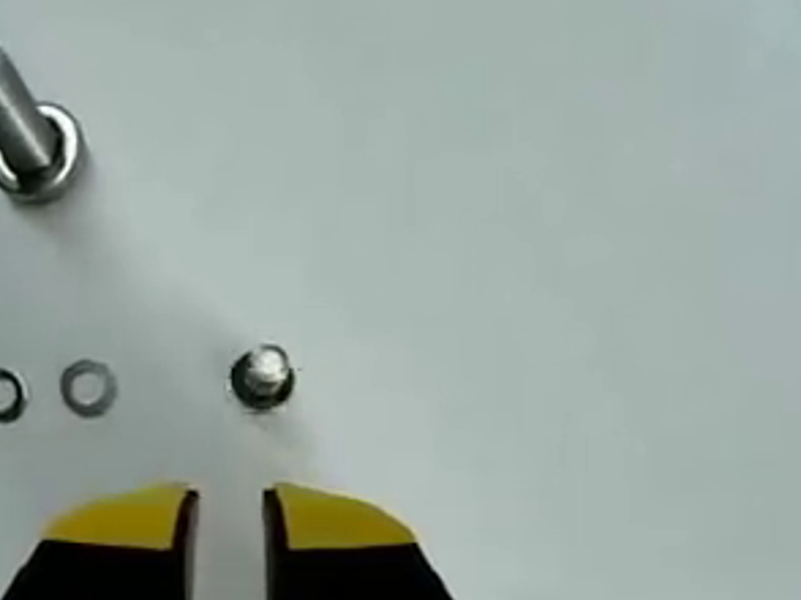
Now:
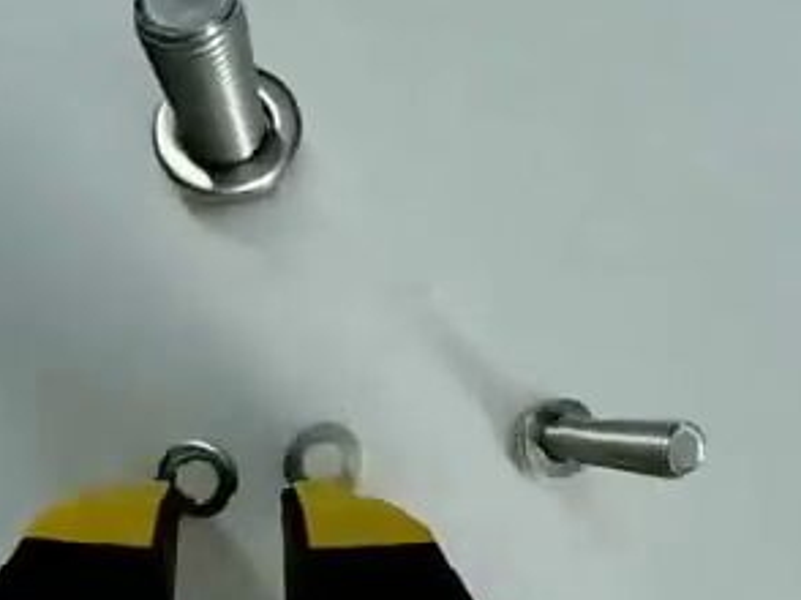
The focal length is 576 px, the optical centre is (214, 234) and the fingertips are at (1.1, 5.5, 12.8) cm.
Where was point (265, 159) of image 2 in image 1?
[58, 167]
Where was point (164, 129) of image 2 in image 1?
out of view
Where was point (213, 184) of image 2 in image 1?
[21, 184]
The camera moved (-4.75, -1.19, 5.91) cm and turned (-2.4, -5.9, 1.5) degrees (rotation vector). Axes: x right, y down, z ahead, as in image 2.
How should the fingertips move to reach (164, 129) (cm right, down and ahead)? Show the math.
Same point in image 1: out of view, so can't triangulate
Depth by eye ≈ 14.2 cm
Right of the camera = (x - centre x) · depth / focal length = (164 - 214) · 14.2 / 576 = -1.2 cm
Down from the camera = (y - centre y) · depth / focal length = (129 - 234) · 14.2 / 576 = -2.6 cm
From the fingertips = (right, down, depth) - fingertips = (-1.2, -2.6, 14.2) - (1.1, 5.5, 12.8) = (-2.3, -8.1, 1.4) cm
If I closed now, would that point be between the fingertips? no
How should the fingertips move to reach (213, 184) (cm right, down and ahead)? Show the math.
Same point in image 1: (21, 184)
Lens distortion: too large to triangulate
Depth by eye ≈ 13.8 cm
Right of the camera = (x - centre x) · depth / focal length = (213 - 214) · 13.8 / 576 = 0.0 cm
Down from the camera = (y - centre y) · depth / focal length = (184 - 234) · 13.8 / 576 = -1.2 cm
From the fingertips = (right, down, depth) - fingertips = (0.0, -1.2, 13.8) - (1.1, 5.5, 12.8) = (-1.1, -6.7, 1.0) cm
If I closed now, would that point be between the fingertips? no
